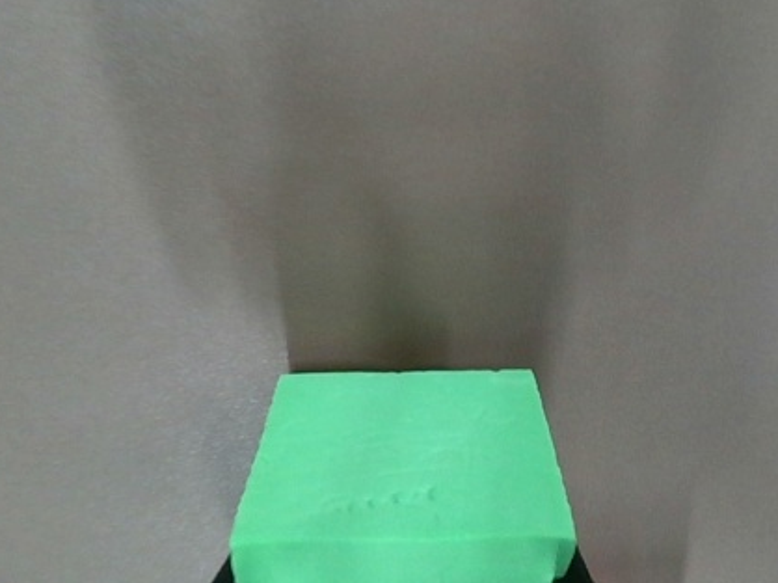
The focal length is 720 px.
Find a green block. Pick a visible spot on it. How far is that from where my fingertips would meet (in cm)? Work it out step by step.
Where the fingertips would meet: at (409, 550), depth ~ 16.4 cm
Green block: at (404, 537), depth ~ 11.9 cm
Forward = object depth - fingertip depth = 11.9 - 16.4 = -4.5 cm
Right of the fingertips ~ 0.2 cm
Down from the fingertips ~ -1.9 cm
Distance = sqrt(forward**2 + right**2 + down**2) = sqrt((-4.5)**2 + 0.2**2 + (-1.9)**2) = 4.9 cm
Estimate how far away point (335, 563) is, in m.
0.119
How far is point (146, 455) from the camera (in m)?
0.184
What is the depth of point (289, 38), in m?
0.152
